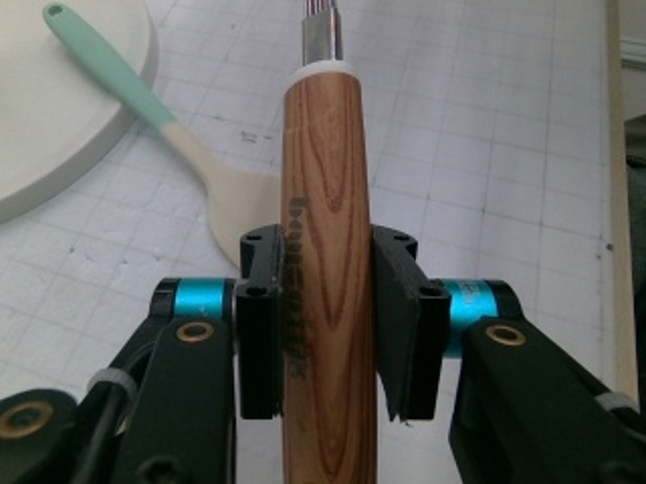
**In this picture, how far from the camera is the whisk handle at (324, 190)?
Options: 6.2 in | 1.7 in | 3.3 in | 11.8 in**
3.3 in

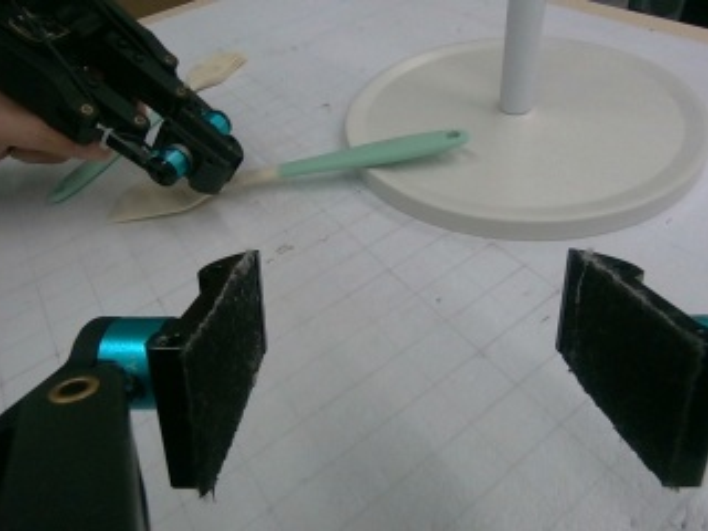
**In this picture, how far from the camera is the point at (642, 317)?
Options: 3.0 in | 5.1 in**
3.0 in

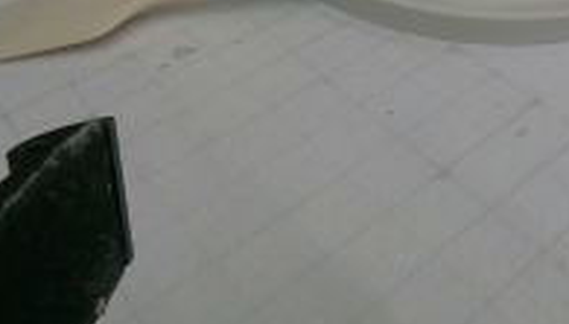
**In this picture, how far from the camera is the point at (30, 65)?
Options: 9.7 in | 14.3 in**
9.7 in

